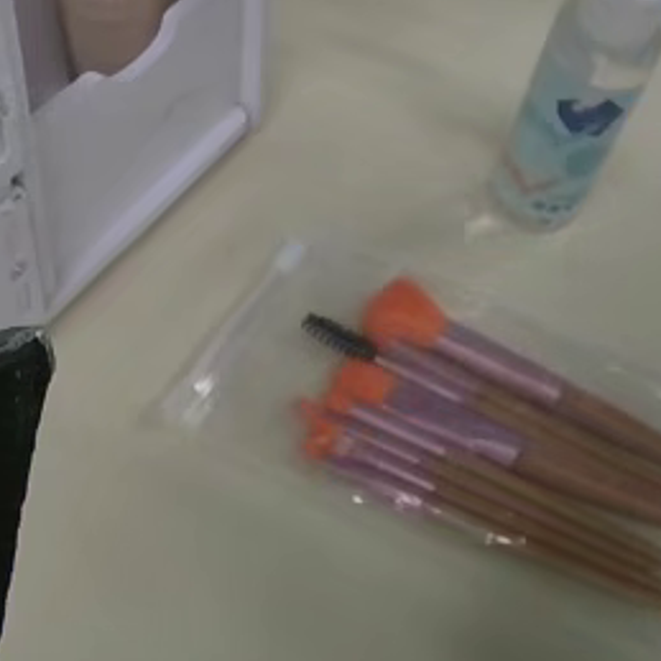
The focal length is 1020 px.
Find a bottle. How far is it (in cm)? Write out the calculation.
Location: (603, 44)
Opposite edges: (537, 71), (632, 109)
Span in pixels = sqrt((632 - 537)**2 + (109 - 71)**2) = 102 px
True span ~ 3.1 cm
Depth = focal length * true span / span in pixels = 1020 * 3.1 / 102 = 31.0 cm
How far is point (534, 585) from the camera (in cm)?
24.9
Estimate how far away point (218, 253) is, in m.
0.323
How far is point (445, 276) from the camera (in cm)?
32.2
